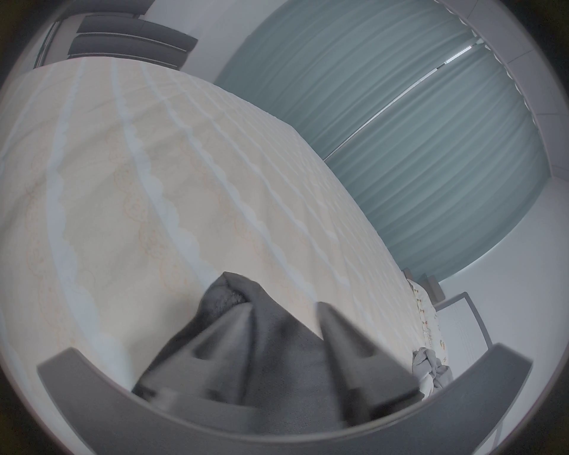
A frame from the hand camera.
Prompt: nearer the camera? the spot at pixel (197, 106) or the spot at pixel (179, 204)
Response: the spot at pixel (179, 204)

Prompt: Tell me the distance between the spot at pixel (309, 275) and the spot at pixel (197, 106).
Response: 34.7 centimeters

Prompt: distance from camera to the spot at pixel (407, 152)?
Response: 93.2 centimeters

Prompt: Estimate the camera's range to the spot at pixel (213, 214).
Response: 12.9 centimeters

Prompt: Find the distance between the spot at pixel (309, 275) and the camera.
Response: 17.7 centimeters

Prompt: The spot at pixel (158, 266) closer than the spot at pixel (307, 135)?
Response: yes

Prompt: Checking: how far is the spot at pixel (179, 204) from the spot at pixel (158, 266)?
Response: 5.4 centimeters

